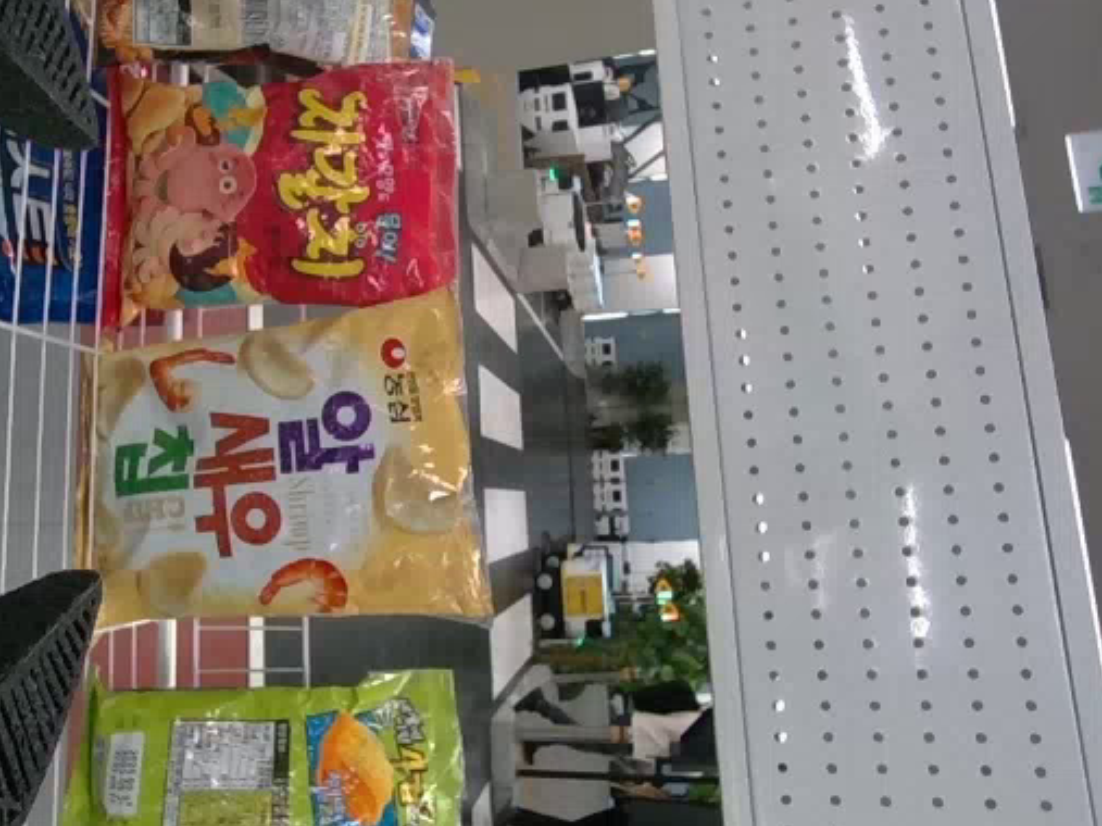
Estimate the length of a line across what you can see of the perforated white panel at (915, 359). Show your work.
Physical size ~ 19.1 cm
Edges: (689, 382), (1048, 346)
Size in pixels = sqrt((1048 - 689)**2 + (382 - 346)**2) = 361 px
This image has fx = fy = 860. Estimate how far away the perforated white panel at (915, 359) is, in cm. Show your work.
Distance from the camera = focal length * physical size / size in pixels = 860 * 19.1 / 361 = 45.5 cm
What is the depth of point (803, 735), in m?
0.453
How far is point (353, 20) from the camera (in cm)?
56.6
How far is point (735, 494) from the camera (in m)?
0.484
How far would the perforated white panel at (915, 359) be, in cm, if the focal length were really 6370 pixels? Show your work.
Distance from the camera = focal length * physical size / size in pixels = 6370 * 19.1 / 361 = 337.0 cm
